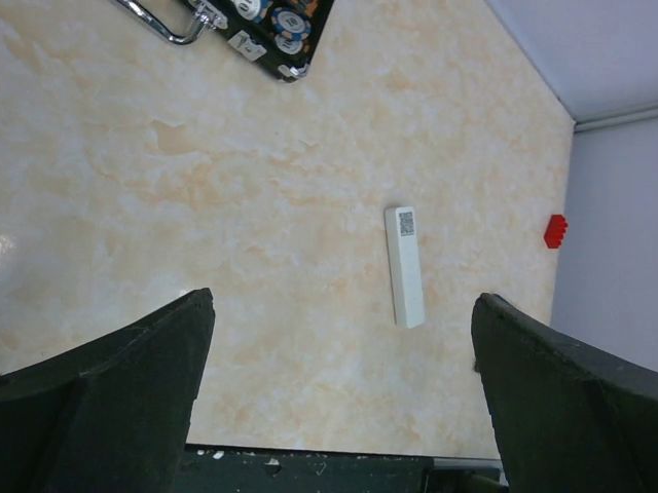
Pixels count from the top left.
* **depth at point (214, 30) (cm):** 40.1
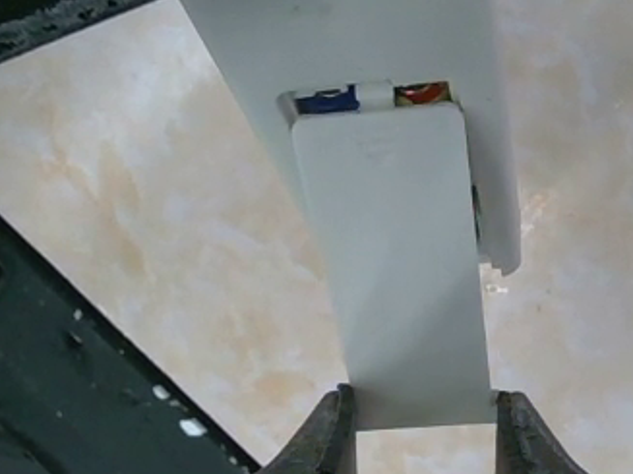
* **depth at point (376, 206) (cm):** 12.4
